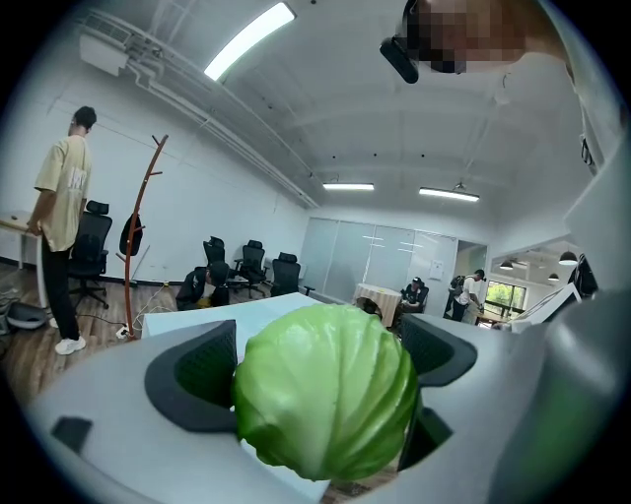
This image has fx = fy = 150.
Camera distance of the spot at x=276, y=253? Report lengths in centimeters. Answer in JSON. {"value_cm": 394.9}
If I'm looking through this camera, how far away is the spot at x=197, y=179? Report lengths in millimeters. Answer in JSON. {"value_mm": 1978}
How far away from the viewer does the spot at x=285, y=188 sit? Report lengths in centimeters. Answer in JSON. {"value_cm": 386.9}
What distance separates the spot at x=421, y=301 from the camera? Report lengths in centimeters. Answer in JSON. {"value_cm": 279.5}
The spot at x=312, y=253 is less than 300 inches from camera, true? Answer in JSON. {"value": true}
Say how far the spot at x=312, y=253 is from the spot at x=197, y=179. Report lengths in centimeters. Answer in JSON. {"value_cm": 347.7}
